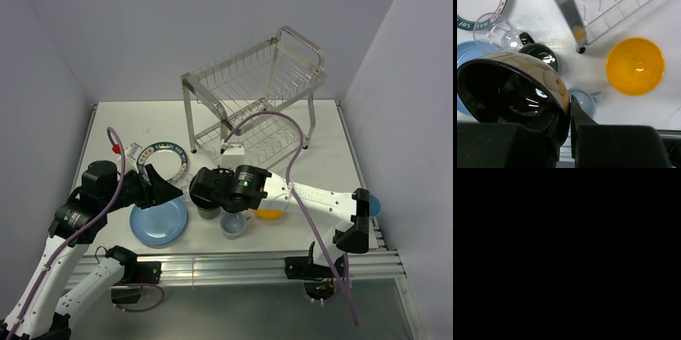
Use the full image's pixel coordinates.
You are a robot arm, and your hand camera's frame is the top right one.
Set the gripper width for the orange bowl located at <635, 66>: how wide is it in metres?
Answer:
About 0.126 m, judging by the image.
Need the closer of the glossy black bowl located at <509, 91> and the orange bowl located at <635, 66> to the camera.
Answer:
The glossy black bowl, by the look of it.
